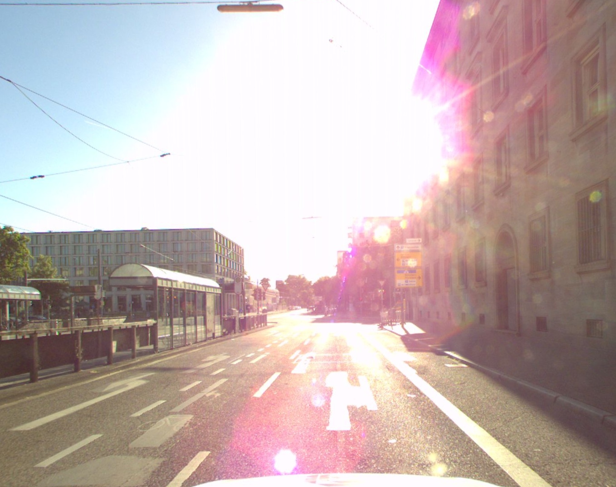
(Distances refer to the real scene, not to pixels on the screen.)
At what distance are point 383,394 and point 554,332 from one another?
10.1 m

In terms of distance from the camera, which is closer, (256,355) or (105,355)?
(105,355)

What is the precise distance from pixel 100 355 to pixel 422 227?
31.0 meters

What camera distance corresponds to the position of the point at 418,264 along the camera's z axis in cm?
3158

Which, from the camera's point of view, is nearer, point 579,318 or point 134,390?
point 134,390

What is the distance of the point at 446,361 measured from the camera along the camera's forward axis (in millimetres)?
11713

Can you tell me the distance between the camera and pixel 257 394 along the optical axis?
764cm

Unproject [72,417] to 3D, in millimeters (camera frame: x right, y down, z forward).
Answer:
(-3374, 2474, 6262)

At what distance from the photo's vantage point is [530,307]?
1638cm

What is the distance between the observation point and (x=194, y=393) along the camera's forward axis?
25.3ft

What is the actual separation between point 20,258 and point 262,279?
55.1 m

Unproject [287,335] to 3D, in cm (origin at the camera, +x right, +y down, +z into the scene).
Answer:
(-110, 506, 2401)

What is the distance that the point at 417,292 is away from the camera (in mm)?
40623

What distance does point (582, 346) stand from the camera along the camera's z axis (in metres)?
12.0

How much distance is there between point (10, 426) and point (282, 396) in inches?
150

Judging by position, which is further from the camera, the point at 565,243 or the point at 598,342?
the point at 565,243

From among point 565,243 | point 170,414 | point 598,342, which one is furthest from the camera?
point 565,243

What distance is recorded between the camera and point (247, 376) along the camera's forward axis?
31.5 feet

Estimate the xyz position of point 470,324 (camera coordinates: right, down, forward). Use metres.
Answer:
(9.23, 4.54, 24.02)

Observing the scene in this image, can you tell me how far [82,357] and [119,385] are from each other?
2.32m

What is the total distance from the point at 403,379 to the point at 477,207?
16341mm

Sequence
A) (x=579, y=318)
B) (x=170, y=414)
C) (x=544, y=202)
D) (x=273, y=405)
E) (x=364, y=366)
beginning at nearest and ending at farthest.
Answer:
(x=170, y=414)
(x=273, y=405)
(x=364, y=366)
(x=579, y=318)
(x=544, y=202)

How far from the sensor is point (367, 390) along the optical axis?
7.73 meters
